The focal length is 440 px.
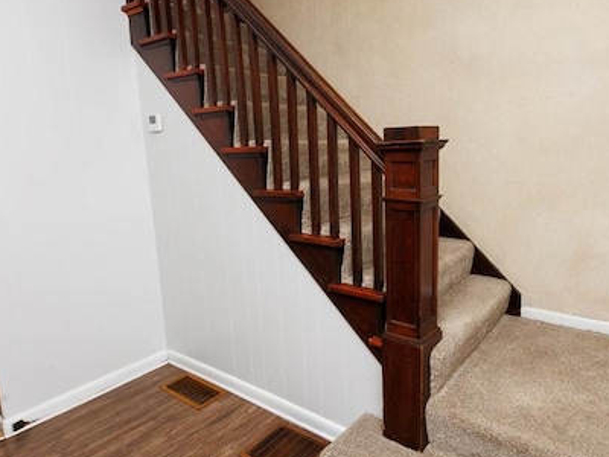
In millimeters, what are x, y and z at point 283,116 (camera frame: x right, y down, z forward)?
(-115, -692, 2708)

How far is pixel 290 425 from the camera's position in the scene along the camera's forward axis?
2.23 meters

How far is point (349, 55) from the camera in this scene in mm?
2868

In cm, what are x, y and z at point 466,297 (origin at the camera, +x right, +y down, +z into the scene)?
(84, 36, 219)

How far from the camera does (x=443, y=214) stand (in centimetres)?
259

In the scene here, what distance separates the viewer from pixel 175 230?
2.70m

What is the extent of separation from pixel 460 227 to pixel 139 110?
203 centimetres

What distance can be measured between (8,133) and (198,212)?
938 millimetres

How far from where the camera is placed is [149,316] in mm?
2898

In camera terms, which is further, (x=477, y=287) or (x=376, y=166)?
(x=477, y=287)

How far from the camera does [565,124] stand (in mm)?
2063

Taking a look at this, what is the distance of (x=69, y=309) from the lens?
2525 millimetres

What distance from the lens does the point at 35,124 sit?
2317 mm

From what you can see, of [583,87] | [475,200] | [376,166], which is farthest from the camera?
[475,200]

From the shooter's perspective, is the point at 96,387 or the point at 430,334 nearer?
the point at 430,334

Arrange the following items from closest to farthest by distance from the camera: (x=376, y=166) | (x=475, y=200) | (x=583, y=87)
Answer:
(x=376, y=166), (x=583, y=87), (x=475, y=200)

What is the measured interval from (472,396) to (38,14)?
268 centimetres

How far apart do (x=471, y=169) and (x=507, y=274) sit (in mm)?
639

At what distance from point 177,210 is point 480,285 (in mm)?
1788

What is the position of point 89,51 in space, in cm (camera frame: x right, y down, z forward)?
(-114, -96, 247)

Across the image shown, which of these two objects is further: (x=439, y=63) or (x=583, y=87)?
(x=439, y=63)

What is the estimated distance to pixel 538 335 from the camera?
2.15 meters

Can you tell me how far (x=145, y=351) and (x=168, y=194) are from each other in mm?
1014
